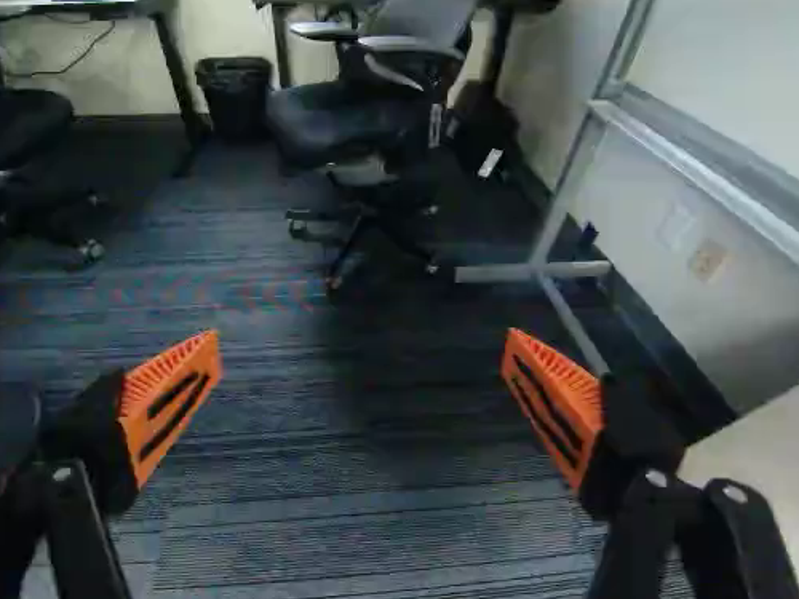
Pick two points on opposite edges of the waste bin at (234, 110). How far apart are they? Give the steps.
Actual size ~ 42.6 cm
Edges: (234, 58), (234, 141)
Size in pixels = 141 - 58 = 83 px
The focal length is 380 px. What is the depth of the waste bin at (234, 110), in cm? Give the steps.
Depth = focal length * actual size / size in pixels = 380 * 42.6 / 83 = 195.0 cm
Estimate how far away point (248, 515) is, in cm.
83.6
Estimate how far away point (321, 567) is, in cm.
76.9
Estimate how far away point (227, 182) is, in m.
1.873
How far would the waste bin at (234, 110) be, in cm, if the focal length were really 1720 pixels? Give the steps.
Depth = focal length * actual size / size in pixels = 1720 * 42.6 / 83 = 882.8 cm
